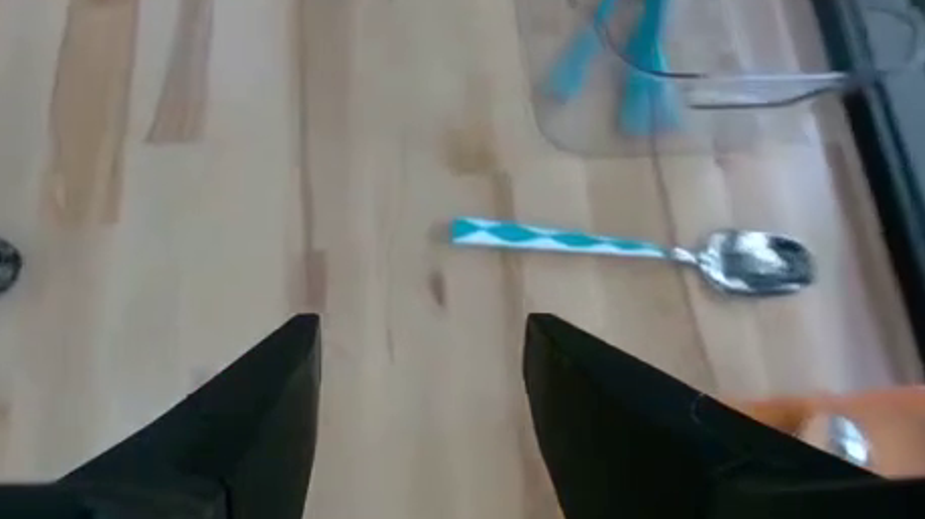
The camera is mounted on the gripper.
<question>Which direction, left or right, would the light-blue patterned handle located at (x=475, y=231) travel in this view if relocated to the gripper's other side?</question>
<answer>left</answer>
<question>When the gripper slides sideways to push the light-blue patterned handle, which side of the gripper leads, right or left, from the camera's view?</question>
<answer>right</answer>
